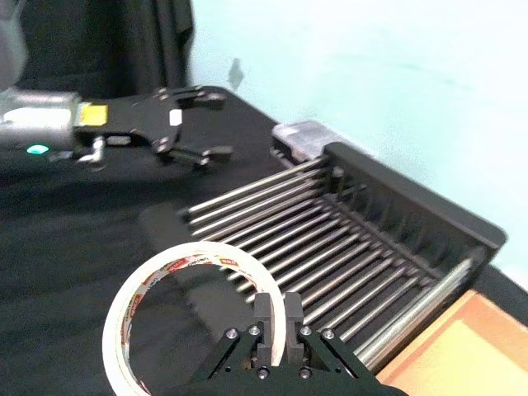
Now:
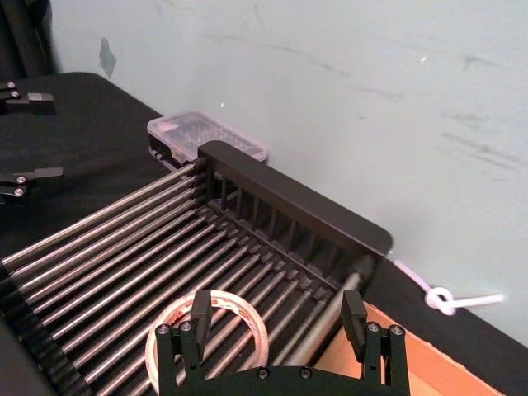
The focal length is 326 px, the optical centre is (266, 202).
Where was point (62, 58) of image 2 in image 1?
[195, 74]
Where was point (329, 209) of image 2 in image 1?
[443, 206]
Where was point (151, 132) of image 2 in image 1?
[275, 135]
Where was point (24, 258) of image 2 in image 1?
[200, 211]
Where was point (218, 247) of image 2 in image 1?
[331, 232]
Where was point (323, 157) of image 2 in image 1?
[435, 165]
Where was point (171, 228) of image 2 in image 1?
[292, 211]
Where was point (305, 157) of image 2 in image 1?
[416, 164]
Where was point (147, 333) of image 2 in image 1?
[276, 286]
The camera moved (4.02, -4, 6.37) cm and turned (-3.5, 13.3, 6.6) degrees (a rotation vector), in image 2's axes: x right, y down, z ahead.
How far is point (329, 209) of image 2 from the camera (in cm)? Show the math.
Match in image 1: (443, 206)
Lens distortion: small
Without the rotation = (443, 206) rotated by (3.5, -13.3, -6.6) degrees = (353, 172)
Shift in y = 172 - 209 = -37 px
Pixels from centre = 172 - 202 = -30 px
Depth = (focal length * move down - pixels from centre * move ahead) / shift = (326 * (-4) - (-30) * 6.37) / (-37) = (-1304 - (-191.1)) / (-37) = -1112.9 / (-37) = 30.1 cm
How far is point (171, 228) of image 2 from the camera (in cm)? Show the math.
Match in image 1: (292, 211)
Lens distortion: small
Without the rotation = (292, 211) rotated by (3.5, -13.3, -6.6) degrees = (216, 192)
Shift in x = 216 - 171 = 45 px
Pixels from centre = 216 - 266 = -50 px
Depth = (focal length * move right - pixels from centre * move ahead) / shift = (326 * 4.02 - (-50) * 6.37) / 45 = (1310.52 - (-318.5)) / 45 = 1629.02 / 45 = 36.2 cm
